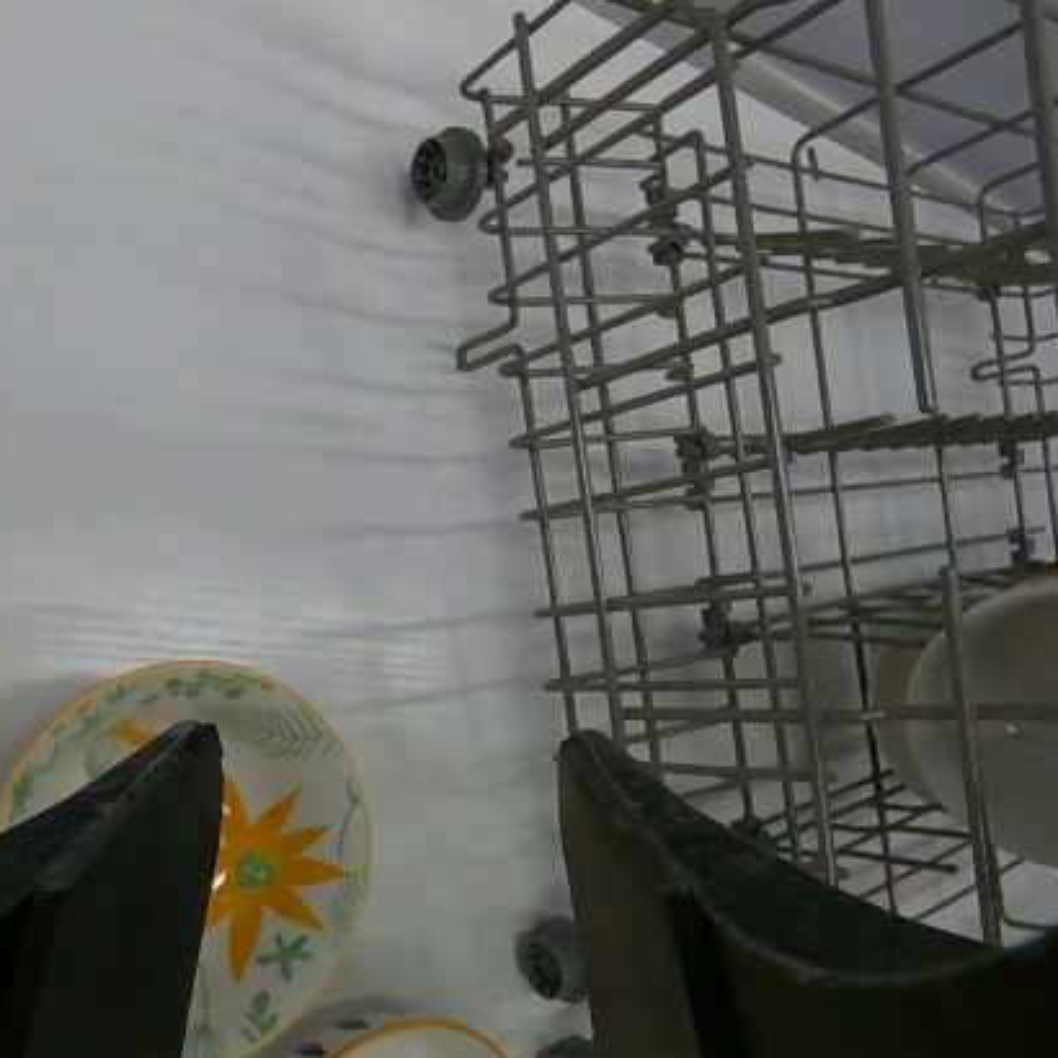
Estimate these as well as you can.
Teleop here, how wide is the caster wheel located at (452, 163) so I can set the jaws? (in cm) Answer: 3.2
